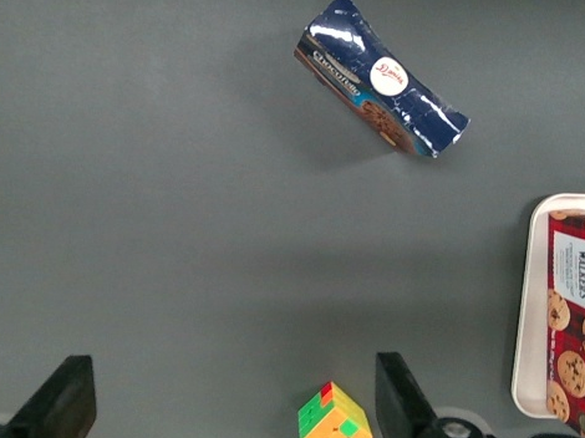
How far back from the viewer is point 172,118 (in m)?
0.50

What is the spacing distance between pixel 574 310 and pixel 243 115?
40.5cm

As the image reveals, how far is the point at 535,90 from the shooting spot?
1.727 feet

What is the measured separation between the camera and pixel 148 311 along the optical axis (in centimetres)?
53.5

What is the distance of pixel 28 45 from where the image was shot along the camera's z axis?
0.48 meters

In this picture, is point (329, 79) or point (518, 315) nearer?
point (329, 79)

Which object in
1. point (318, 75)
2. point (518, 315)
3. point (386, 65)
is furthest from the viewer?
point (518, 315)

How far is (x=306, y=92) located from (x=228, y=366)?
0.32 metres

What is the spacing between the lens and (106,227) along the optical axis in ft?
1.69

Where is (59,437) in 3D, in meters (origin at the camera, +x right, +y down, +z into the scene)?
(-0.060, 0.056, 0.123)

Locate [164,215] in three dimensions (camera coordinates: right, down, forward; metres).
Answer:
(-0.139, -0.004, 0.518)

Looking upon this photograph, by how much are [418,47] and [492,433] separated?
1.498 feet

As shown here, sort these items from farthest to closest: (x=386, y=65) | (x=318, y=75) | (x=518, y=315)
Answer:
(x=518, y=315), (x=318, y=75), (x=386, y=65)

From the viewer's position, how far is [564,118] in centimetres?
53.5

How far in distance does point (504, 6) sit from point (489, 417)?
46.6cm

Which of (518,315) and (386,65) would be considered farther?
(518,315)

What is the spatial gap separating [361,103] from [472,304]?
0.922ft

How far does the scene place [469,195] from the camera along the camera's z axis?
21.53 inches

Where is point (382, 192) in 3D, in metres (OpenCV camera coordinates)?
(0.098, -0.030, 0.536)

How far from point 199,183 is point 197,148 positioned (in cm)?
3.7

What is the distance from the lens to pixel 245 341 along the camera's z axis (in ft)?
1.81

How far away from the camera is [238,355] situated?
1.813 feet
